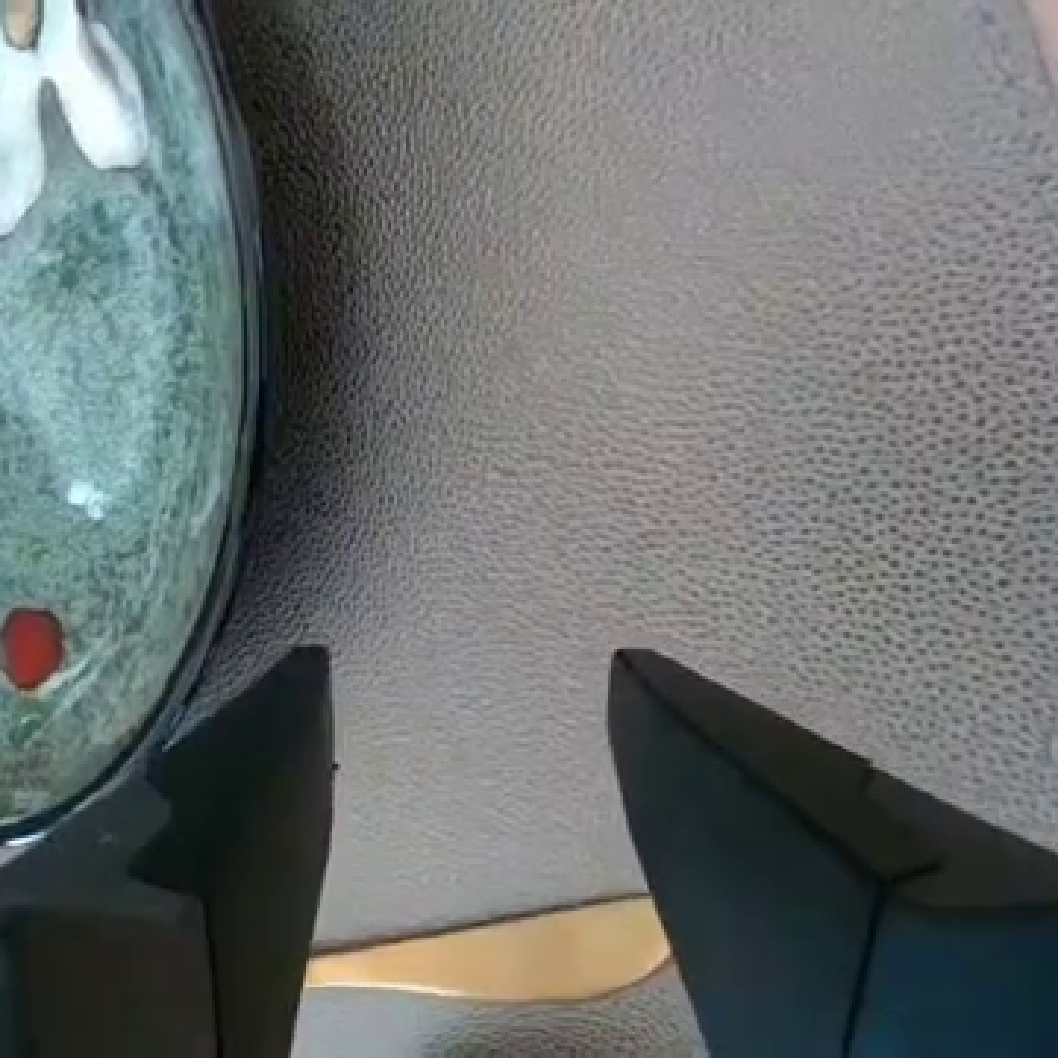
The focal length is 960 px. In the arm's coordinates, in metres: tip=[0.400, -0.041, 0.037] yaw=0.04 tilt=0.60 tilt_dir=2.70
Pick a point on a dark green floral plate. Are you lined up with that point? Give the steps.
Dark green floral plate: pixel (1, 295)
Going straight down, the gripper lands at: (604, 631)
Gap right in the picture ~ -0.119 m
Gap up in the picture ~ 0.057 m
Picture right, in the arm's axes = (cos(yaw), sin(yaw)) = (cos(0.04), sin(0.04)) = (0.999, 0.040)
Picture up, in the arm's axes = (-sin(yaw), cos(yaw)) = (-0.040, 0.999)
Move = gap right * picture right + gap up * picture up = -0.119 * (0.999, 0.040) + 0.057 * (-0.040, 0.999) = (-0.121, 0.052) m
New position = tip + move = (0.400, -0.041) + (-0.121, 0.052) = (0.279, 0.011) m
Length of the move = sqrt((-0.121)**2 + 0.052**2) = 0.132 m
Lined up (within 0.02 m)? 0.132 >= 0.02, so no
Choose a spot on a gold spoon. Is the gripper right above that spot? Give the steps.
Gold spoon: pixel (551, 956)
Going straight down, the gripper lands at: (604, 631)
Gap right in the picture ~ -0.009 m
Gap up in the picture ~ -0.057 m
Picture right, in the arm's axes = (cos(yaw), sin(yaw)) = (cos(0.04), sin(0.04)) = (0.999, 0.040)
Picture up, in the arm's axes = (-sin(yaw), cos(yaw)) = (-0.040, 0.999)
Move = gap right * picture right + gap up * picture up = -0.009 * (0.999, 0.040) + (-0.057) * (-0.040, 0.999) = (-0.007, -0.057) m
New position = tip + move = (0.400, -0.041) + (-0.007, -0.057) = (0.393, -0.098) m
Length of the move = sqrt((-0.007)**2 + (-0.057)**2) = 0.057 m
Lined up (within 0.02 m)? 0.057 >= 0.02, so no
